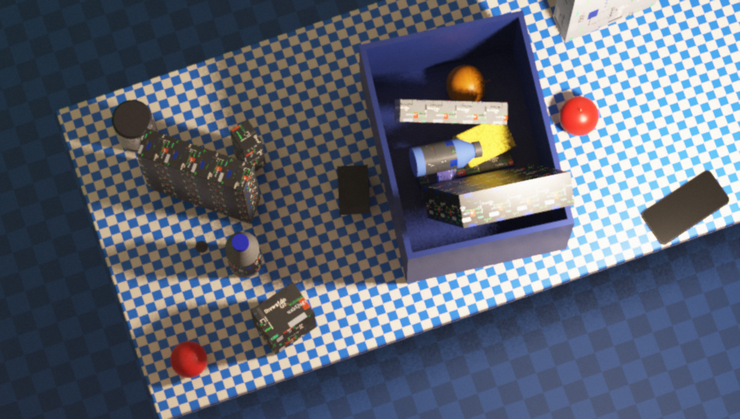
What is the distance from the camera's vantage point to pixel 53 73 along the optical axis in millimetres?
5817

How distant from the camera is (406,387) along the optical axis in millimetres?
5658

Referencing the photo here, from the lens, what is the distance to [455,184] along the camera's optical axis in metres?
4.579

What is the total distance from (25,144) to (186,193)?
3.775 feet

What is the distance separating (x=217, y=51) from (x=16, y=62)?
0.452 metres

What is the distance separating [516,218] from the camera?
188.37 inches

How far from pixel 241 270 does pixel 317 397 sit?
101.1 centimetres

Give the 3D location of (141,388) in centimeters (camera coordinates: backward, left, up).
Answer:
(-566.0, 49.7, -38.9)

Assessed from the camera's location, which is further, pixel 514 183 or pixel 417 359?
pixel 417 359

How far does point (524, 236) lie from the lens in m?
4.571

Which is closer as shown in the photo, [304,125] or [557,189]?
[557,189]

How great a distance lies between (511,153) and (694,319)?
104.2 centimetres

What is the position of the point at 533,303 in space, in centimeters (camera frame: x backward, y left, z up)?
(-569.7, -35.9, -20.6)

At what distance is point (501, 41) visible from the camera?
4.777m

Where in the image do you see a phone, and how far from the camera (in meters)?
(685, 207), 4.783 meters

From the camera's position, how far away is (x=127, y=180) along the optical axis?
15.770ft

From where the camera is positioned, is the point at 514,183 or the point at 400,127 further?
the point at 400,127

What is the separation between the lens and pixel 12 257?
18.783 feet
